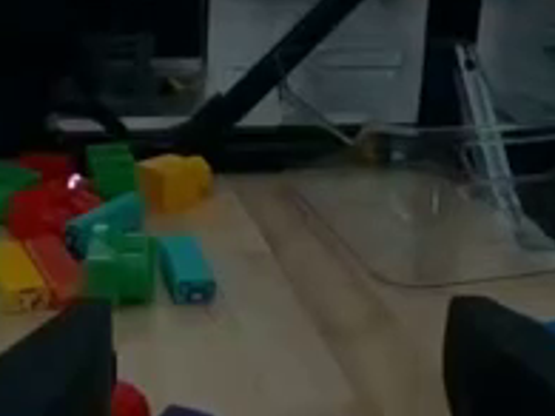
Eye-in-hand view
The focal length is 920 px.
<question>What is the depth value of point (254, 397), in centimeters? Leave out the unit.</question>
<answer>46</answer>
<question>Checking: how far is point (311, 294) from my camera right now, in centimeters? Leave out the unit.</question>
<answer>57</answer>
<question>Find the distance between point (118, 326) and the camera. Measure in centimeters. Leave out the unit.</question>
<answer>52</answer>
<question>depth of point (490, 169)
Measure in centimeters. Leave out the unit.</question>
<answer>75</answer>
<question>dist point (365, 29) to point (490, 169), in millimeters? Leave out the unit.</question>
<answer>189</answer>
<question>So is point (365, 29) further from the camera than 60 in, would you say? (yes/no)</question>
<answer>No</answer>
